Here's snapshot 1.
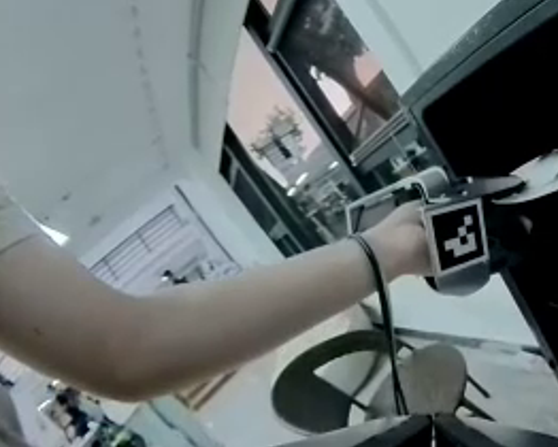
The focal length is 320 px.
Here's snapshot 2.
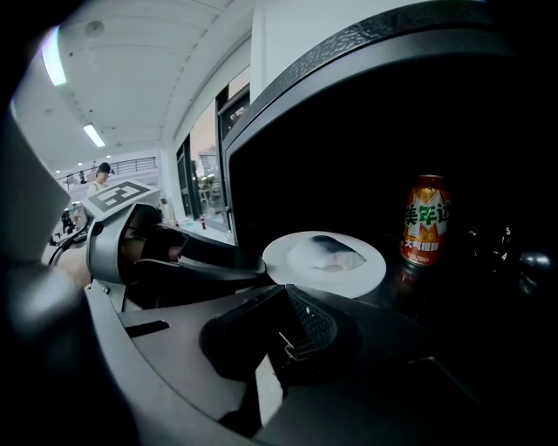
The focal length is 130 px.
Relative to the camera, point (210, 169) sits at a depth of 1.61 m.
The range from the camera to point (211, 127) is 1.32 m.
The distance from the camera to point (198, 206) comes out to 2.46 m.
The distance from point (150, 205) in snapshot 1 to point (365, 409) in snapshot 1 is 4.76 m.
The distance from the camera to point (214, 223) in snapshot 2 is 2.00 m.
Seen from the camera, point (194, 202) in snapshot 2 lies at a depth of 2.50 m.
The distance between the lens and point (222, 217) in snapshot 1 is 4.45 m.
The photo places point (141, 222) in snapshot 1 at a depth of 5.16 m.
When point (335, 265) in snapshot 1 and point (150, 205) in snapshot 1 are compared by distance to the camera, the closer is point (335, 265) in snapshot 1.
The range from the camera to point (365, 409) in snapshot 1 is 0.97 m.
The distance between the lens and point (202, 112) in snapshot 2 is 1.34 m.
